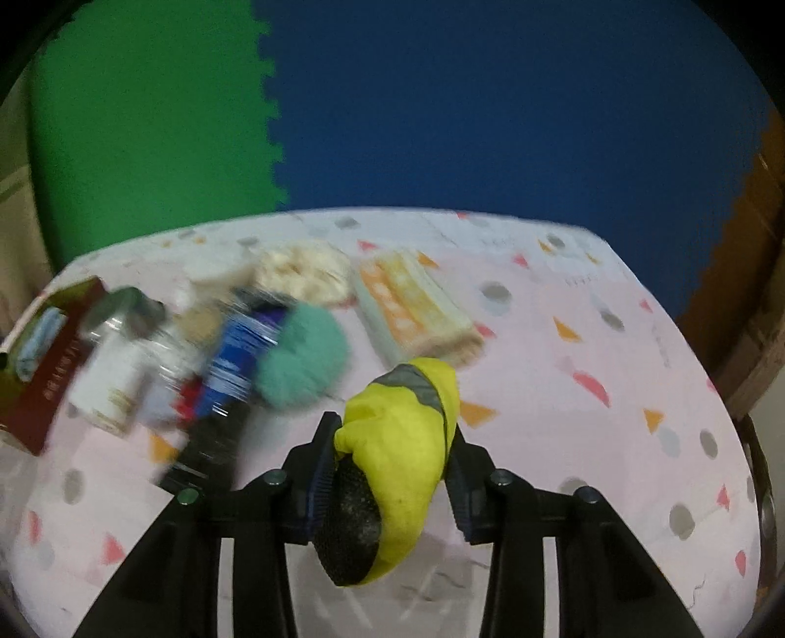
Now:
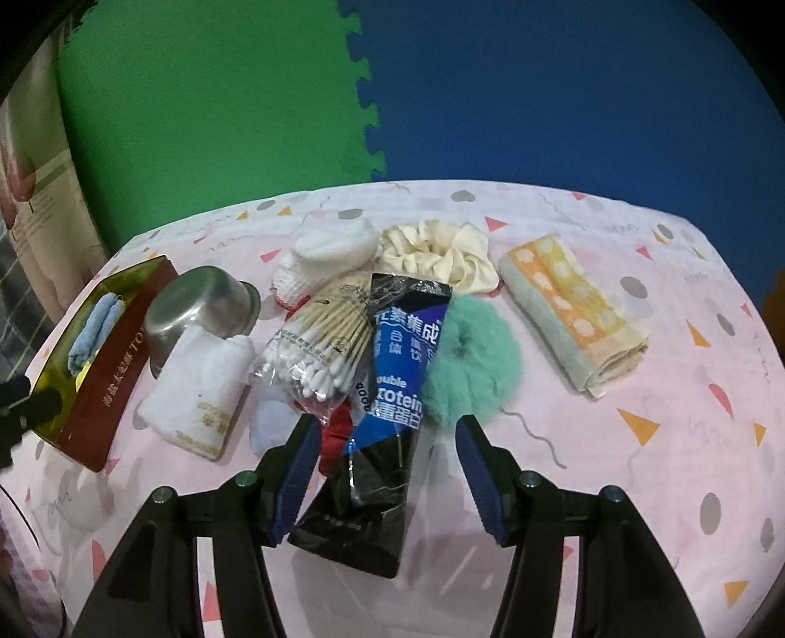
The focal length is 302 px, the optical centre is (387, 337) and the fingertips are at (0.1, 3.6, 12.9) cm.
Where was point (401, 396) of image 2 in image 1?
[232, 375]
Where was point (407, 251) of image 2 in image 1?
[275, 272]
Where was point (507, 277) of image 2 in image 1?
[356, 289]
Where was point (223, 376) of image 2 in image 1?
[128, 369]
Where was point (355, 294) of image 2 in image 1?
[219, 306]
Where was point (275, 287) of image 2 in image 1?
[173, 303]
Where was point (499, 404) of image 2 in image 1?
[317, 388]
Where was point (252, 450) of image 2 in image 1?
[144, 423]
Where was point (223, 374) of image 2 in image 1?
[128, 368]
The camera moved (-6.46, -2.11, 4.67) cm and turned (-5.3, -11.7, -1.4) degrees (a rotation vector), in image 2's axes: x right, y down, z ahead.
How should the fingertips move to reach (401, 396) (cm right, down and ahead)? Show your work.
In image 1: (232, 375)
Lens distortion: too large to triangulate
Estimated depth: about 12.9 cm
Right of the camera = (x - centre x) * depth / focal length = (401 - 387) * 12.9 / 302 = 0.6 cm
Down from the camera = (y - centre y) * depth / focal length = (396 - 337) * 12.9 / 302 = 2.5 cm
Offset = (right, down, depth) - fingertips = (0.6, 2.5, 12.9) - (0.1, 3.6, 12.9) = (0.5, -1.1, 0.0) cm
Between the fingers? maybe
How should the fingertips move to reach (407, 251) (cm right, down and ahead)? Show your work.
In image 1: (275, 272)
Lens distortion: too large to triangulate
Estimated depth: about 23.3 cm
Right of the camera: about 1.7 cm
Down from the camera: about -6.9 cm
Offset = (right, down, depth) - fingertips = (1.7, -6.9, 23.3) - (0.1, 3.6, 12.9) = (1.6, -10.5, 10.4) cm
Between the fingers? no
